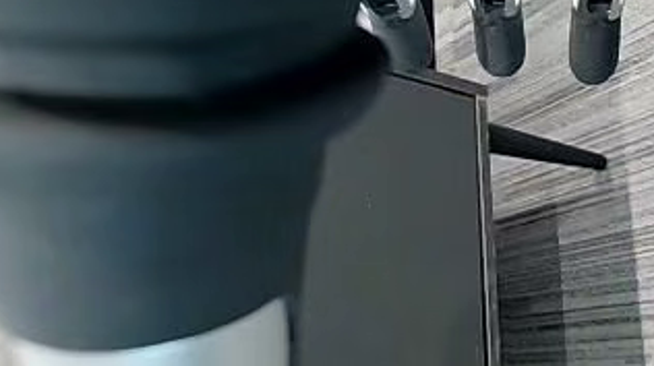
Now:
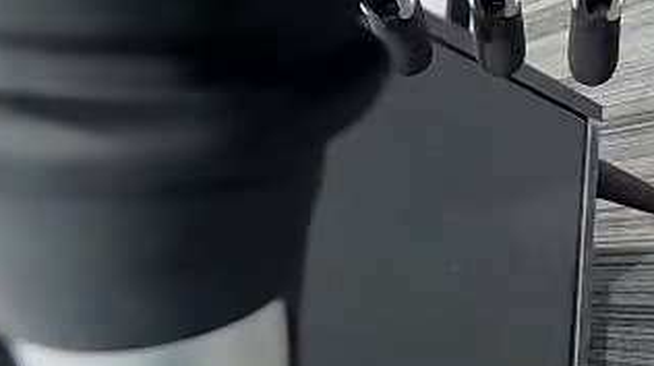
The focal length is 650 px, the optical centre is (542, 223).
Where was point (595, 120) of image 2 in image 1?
[481, 97]
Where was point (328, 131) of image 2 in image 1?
on the gripper
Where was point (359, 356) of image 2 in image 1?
[314, 272]
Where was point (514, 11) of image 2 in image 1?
on the gripper
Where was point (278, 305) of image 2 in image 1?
on the gripper
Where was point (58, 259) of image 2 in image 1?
on the gripper
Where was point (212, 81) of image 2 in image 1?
on the gripper
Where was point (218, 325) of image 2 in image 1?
on the gripper
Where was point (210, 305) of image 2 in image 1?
on the gripper
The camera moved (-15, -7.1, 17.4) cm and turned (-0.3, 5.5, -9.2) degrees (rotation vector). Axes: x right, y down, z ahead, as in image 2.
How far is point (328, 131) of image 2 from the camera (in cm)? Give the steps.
Same point in image 1: it moves with the camera, so can't triangulate
Depth ~ 6.6 cm
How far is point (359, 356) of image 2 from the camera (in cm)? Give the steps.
Same point in image 1: (314, 272)
Lens distortion: small
With the camera's turn undone = (314, 272) rotated by (0.3, -5.5, 9.2) degrees = (237, 227)
Parallax in y = 227 - 356 = -129 px
Pixels from centre = 227 - 223 = 4 px
Depth = (focal length * move down - pixels from centre * move ahead) / parallax = (650 * (-7.1) - 4 * 17.4) / (-129) = (-4615 - 69.6) / (-129) = -4684.6 / (-129) = 36.3 cm
